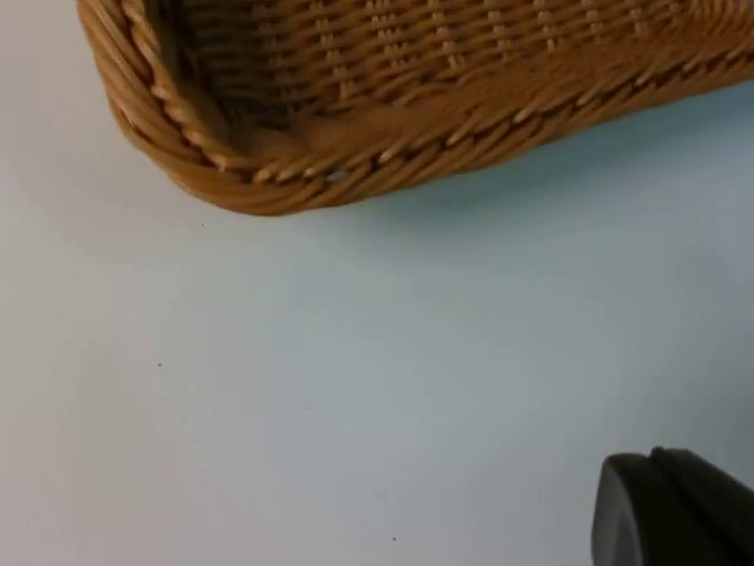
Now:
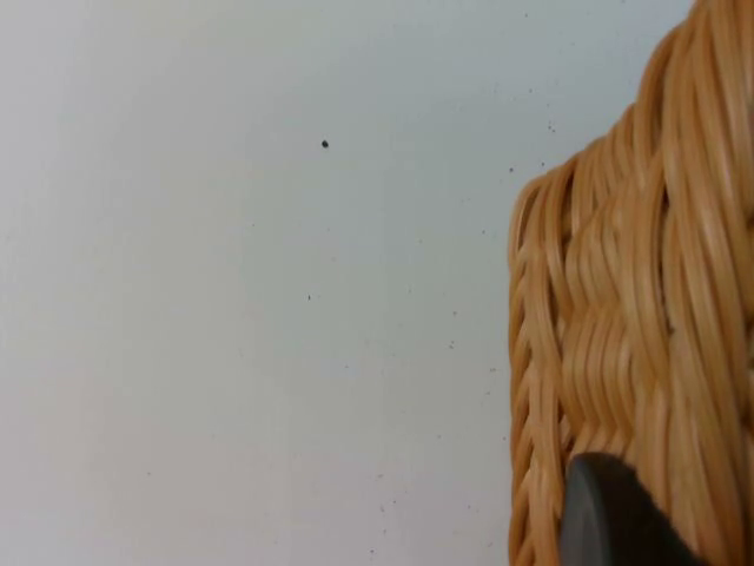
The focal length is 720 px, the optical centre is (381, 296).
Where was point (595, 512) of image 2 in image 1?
on the gripper
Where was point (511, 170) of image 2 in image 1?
out of view
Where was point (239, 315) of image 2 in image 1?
out of view
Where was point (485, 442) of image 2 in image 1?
out of view
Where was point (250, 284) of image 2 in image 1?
out of view
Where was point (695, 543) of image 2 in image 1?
on the gripper
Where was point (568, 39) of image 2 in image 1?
out of view
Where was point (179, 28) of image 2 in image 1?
out of view
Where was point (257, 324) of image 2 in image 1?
out of view
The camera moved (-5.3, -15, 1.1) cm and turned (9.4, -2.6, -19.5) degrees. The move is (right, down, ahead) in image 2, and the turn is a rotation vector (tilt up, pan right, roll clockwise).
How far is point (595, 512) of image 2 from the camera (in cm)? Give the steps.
In image 1: it moves with the camera, so can't triangulate
Depth by eye ≈ 9.8 cm
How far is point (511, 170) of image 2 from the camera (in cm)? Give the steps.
In image 1: out of view, so can't triangulate
Depth by eye ≈ 27.4 cm
